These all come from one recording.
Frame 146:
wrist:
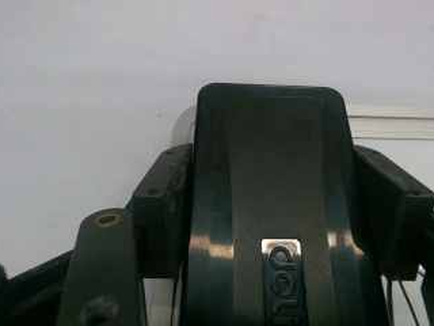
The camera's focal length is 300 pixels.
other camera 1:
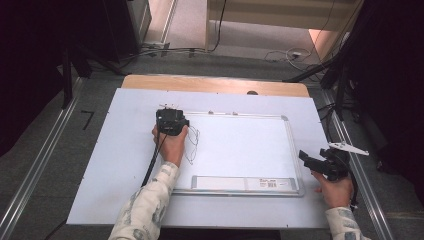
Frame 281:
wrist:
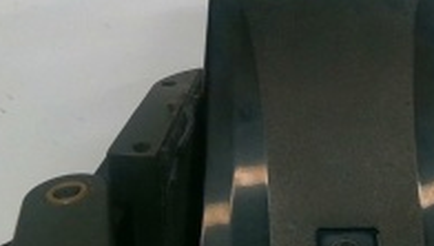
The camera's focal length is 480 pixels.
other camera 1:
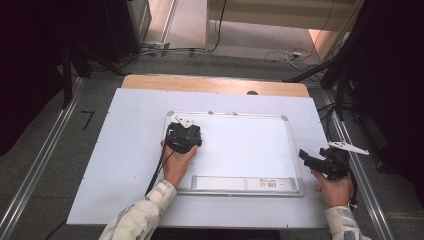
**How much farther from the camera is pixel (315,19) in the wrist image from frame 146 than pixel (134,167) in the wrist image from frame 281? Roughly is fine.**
11 centimeters

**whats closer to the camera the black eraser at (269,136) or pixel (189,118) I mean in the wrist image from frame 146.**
the black eraser at (269,136)

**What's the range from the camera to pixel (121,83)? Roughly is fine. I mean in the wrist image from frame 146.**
approximately 16 centimeters

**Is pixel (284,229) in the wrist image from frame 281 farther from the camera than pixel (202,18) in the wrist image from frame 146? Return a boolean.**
false

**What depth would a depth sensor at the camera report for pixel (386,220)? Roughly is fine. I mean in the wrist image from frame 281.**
approximately 7 centimeters

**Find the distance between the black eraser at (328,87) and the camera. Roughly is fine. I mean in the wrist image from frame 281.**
approximately 8 centimeters

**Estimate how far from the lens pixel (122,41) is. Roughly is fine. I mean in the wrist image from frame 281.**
approximately 13 centimeters

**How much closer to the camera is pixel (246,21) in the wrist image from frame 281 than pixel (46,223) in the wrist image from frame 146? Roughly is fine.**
3 centimeters

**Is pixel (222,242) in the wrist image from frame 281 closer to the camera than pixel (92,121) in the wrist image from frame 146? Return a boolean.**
true

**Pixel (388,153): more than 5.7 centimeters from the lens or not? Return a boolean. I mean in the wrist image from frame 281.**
true

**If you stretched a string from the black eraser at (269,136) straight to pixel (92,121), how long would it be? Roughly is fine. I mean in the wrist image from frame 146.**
approximately 10 centimeters

